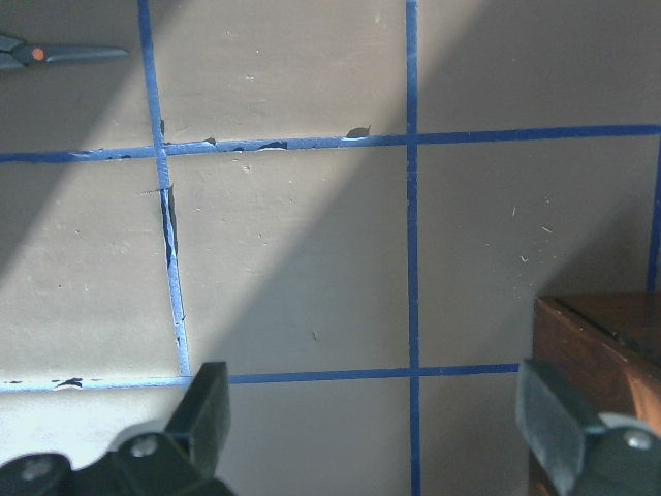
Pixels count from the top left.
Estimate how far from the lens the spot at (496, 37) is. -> Approximately 0.432 metres.
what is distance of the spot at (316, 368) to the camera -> Estimated at 0.497 metres.
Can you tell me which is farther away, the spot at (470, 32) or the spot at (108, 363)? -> The spot at (108, 363) is the more distant one.
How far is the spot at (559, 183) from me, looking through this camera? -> The depth is 0.458 metres.
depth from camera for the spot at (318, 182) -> It's about 0.458 metres away.
